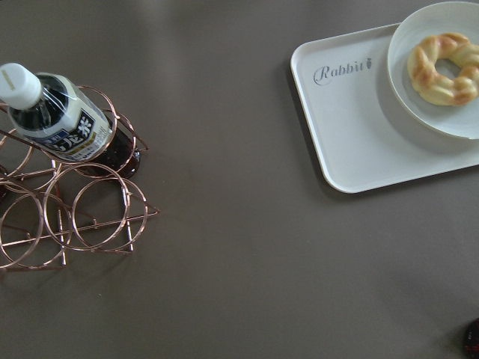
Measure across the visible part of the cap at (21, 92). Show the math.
Physical size ≈ 3.3 cm
Endpoints: (21, 65), (21, 109)
Size in the image = 109 - 65 = 44 px
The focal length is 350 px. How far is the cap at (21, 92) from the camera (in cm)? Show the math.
Depth = focal length · physical size / size in the image = 350 · 3.3 / 44 = 26.2 cm
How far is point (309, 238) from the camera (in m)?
0.437
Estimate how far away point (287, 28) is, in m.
0.511
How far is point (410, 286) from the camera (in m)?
0.419
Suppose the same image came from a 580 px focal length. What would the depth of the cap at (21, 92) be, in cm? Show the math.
Depth = focal length · physical size / size in the image = 580 · 3.3 / 44 = 43.5 cm
